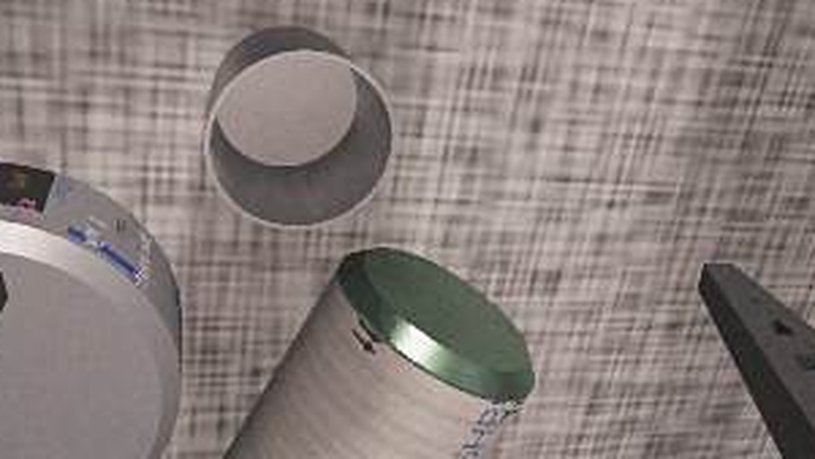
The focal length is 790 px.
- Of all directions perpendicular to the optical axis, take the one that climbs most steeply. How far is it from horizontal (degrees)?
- 32 deg.
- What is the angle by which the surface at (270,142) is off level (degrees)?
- 0 deg.
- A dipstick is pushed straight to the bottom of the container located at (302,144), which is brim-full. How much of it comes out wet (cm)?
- 2.7 cm.
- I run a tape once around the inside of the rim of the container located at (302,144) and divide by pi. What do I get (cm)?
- 3.7 cm.
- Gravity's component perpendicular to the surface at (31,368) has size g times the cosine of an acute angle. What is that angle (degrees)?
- 0 deg.
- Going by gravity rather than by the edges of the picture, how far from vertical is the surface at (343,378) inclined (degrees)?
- 35 deg.
